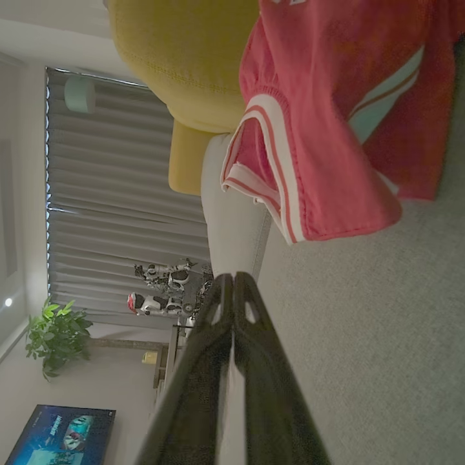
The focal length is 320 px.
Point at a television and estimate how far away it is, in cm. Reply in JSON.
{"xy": [64, 436], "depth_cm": 263.9}
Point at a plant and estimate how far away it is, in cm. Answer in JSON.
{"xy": [59, 338], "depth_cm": 350.1}
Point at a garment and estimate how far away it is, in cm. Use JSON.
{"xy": [337, 147], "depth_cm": 14.0}
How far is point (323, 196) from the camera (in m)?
0.15
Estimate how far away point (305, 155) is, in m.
0.15
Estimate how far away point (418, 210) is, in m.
0.17
